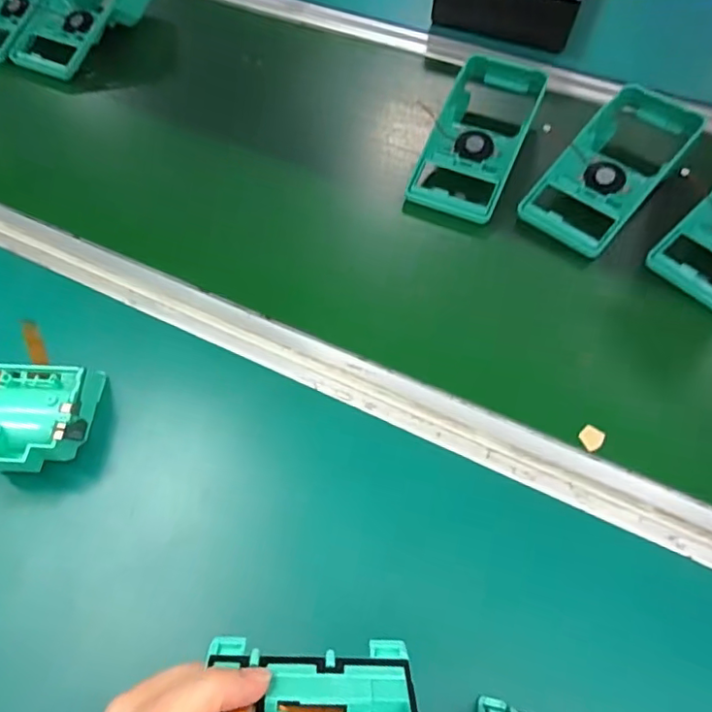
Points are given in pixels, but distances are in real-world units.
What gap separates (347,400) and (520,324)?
1.697 ft

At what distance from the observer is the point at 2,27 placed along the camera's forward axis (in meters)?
0.622

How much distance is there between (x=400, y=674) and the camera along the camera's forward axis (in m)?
0.196

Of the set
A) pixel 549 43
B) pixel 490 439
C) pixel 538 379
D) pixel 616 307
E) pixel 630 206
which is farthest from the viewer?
pixel 538 379

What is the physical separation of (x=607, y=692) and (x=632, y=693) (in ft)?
0.086

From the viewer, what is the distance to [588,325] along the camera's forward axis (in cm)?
77.7

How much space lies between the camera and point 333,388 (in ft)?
1.295

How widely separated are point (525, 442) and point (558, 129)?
39.9cm

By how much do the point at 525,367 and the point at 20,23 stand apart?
2.517ft

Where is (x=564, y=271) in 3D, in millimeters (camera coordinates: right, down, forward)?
(283, -115, 785)

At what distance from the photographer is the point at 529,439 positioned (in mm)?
381

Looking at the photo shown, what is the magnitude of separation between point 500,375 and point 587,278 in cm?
18.9

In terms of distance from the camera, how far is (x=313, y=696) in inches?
7.39

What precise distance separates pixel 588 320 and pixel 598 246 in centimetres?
31.9

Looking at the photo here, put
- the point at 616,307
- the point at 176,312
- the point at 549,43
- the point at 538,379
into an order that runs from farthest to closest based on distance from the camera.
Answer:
the point at 538,379
the point at 616,307
the point at 549,43
the point at 176,312

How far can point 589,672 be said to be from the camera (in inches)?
26.41

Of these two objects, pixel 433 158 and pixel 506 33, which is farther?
pixel 506 33

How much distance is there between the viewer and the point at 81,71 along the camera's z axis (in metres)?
0.596

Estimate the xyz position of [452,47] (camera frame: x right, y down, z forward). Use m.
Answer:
(0.111, -0.359, 0.662)

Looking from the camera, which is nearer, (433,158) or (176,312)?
(176,312)

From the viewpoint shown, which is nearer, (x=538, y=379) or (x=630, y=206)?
(x=630, y=206)

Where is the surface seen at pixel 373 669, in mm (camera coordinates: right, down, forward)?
(6, 112, 197)

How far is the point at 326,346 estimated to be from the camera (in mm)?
420
